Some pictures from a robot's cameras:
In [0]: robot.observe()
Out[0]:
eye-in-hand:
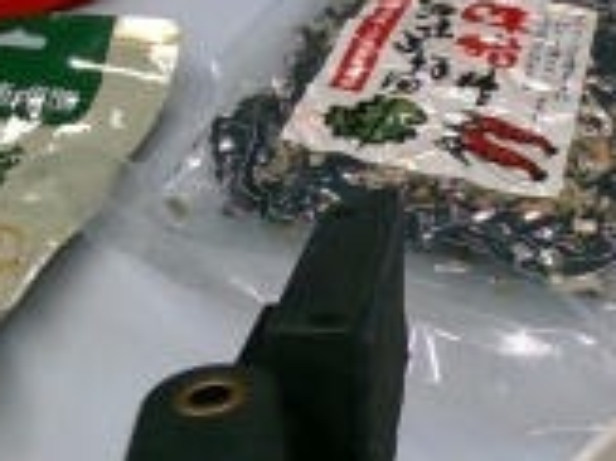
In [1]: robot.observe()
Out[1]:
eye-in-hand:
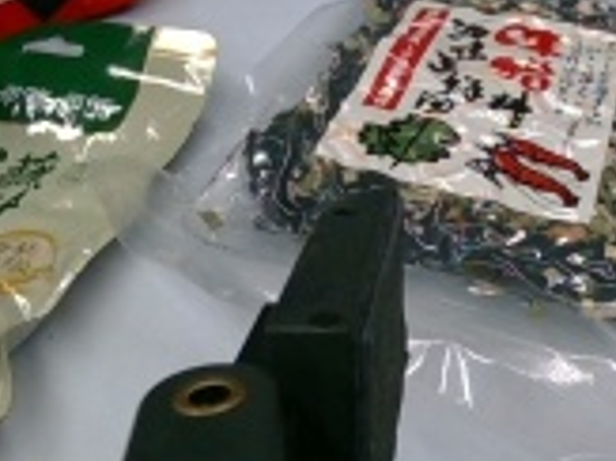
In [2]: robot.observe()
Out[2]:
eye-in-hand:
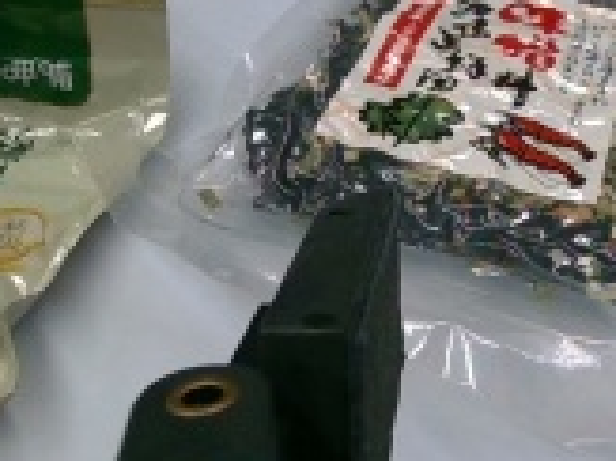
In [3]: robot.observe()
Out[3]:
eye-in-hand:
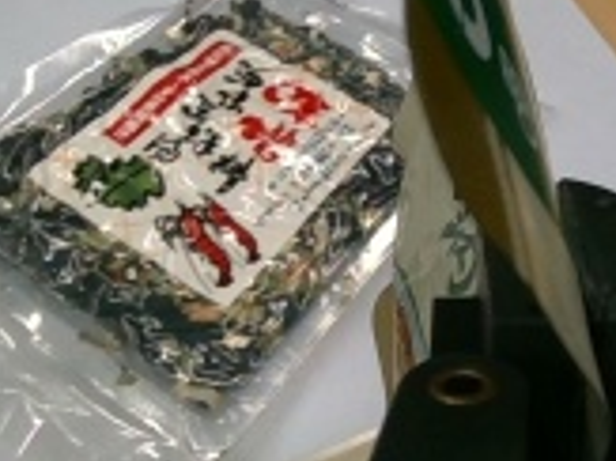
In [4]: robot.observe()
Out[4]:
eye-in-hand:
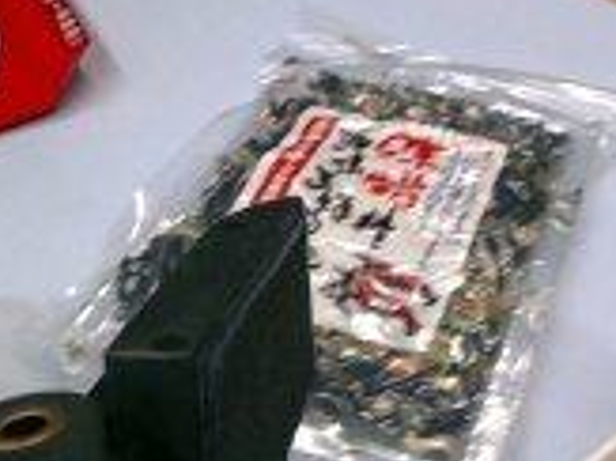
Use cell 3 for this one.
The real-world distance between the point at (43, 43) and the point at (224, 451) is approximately 22.4cm.
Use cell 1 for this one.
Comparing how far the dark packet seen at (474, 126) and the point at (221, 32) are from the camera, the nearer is the dark packet seen at (474, 126).
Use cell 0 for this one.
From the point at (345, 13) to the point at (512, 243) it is 14.4cm.
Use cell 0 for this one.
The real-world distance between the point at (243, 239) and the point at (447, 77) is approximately 10.1cm.
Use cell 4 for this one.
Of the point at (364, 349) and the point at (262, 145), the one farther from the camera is the point at (262, 145).
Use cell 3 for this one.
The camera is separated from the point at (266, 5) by 42.6cm.
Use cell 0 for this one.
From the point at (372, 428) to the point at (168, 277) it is 20.9cm.
